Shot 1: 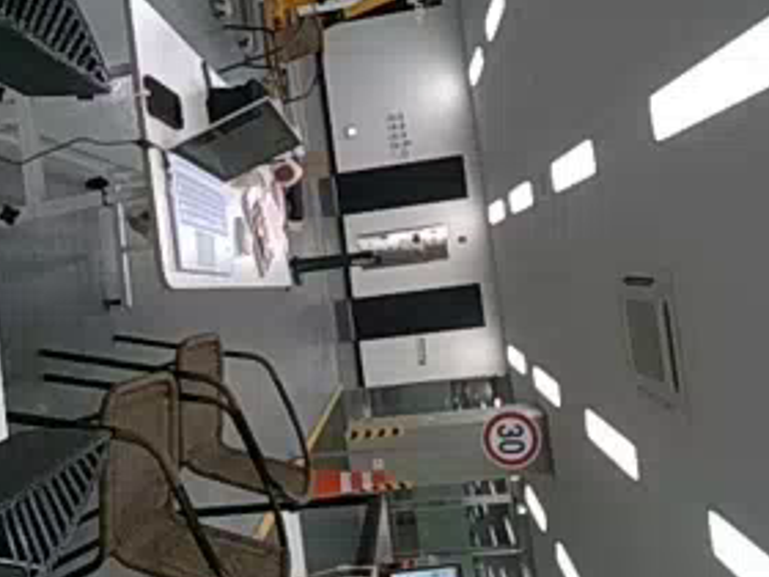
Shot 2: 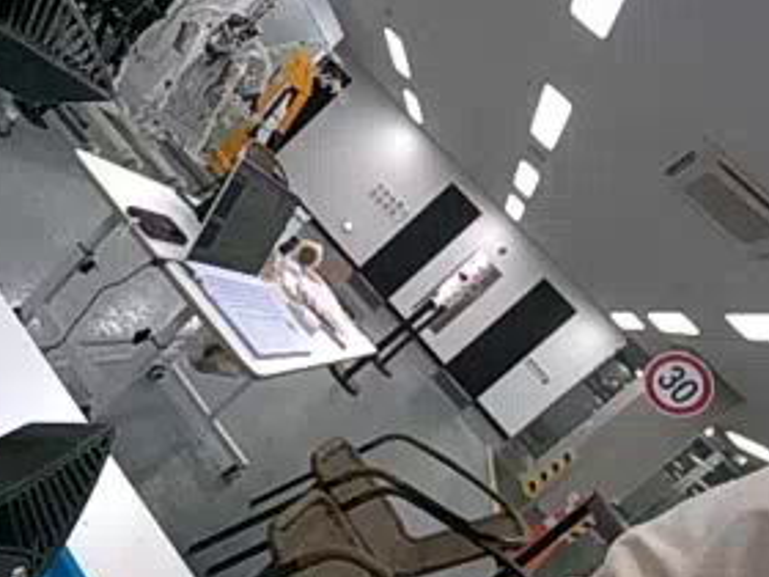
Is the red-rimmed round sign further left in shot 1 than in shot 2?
Yes
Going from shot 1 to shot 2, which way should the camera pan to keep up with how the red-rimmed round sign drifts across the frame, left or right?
Right
